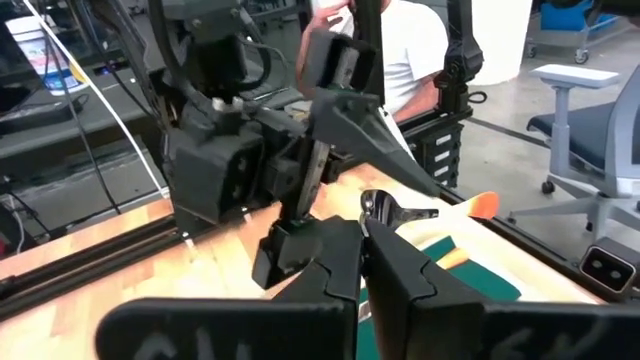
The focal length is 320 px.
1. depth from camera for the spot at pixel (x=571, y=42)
About 276 centimetres.
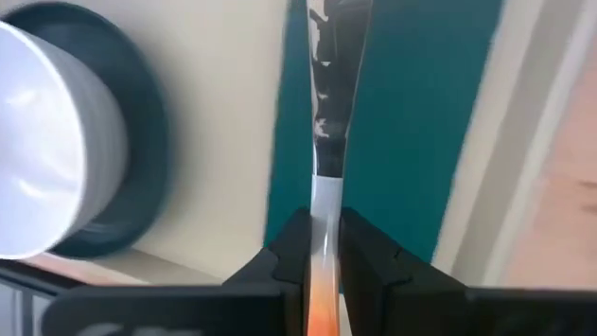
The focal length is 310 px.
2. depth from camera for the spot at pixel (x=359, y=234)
About 8 centimetres.
